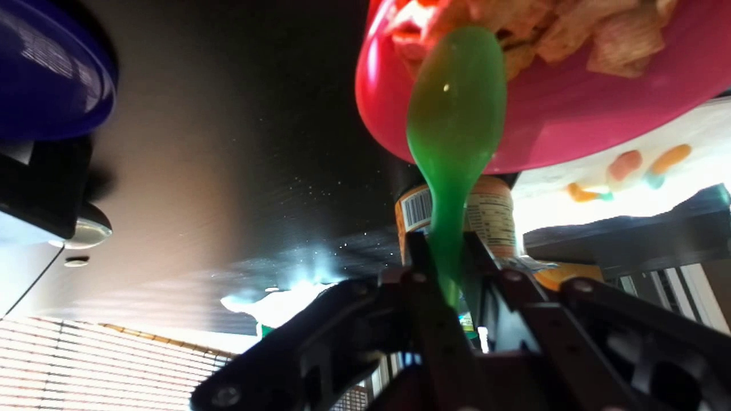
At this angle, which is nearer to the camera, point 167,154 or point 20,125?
point 20,125

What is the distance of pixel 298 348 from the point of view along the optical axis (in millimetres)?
95

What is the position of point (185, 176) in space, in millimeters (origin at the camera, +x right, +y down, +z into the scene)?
(-107, -19, 246)

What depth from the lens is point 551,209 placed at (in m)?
0.339

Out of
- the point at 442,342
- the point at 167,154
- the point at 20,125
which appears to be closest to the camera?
the point at 442,342

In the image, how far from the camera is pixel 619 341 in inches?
4.32

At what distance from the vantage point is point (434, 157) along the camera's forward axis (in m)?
0.138

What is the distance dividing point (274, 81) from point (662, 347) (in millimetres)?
162

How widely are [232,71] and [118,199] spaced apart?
0.144 metres

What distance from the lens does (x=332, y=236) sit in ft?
1.188

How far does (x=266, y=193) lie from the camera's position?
0.903ft

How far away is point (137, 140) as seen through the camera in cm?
20.9

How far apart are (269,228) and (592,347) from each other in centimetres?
27.1

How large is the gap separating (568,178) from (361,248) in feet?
0.624

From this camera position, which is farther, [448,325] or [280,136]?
[280,136]

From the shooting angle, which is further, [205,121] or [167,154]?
[167,154]

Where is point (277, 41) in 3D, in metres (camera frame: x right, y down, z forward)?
(-0.035, -0.064, 0.161)

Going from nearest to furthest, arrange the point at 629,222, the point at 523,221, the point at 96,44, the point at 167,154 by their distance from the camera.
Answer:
1. the point at 96,44
2. the point at 167,154
3. the point at 523,221
4. the point at 629,222

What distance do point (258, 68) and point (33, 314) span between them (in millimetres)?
514

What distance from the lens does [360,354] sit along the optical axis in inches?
4.77

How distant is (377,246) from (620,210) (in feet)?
0.696

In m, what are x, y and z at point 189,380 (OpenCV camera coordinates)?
(-0.533, 0.510, 1.242)

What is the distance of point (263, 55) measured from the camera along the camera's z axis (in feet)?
0.545
